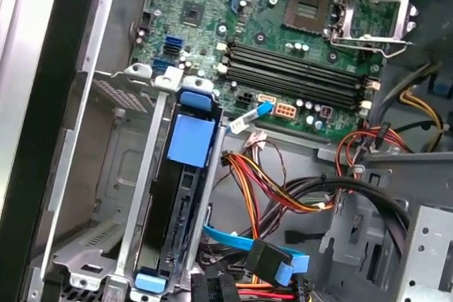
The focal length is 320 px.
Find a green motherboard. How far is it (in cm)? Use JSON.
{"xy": [250, 17], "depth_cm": 31.8}
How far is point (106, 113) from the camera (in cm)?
29.4
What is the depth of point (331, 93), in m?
0.311
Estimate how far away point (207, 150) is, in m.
0.184
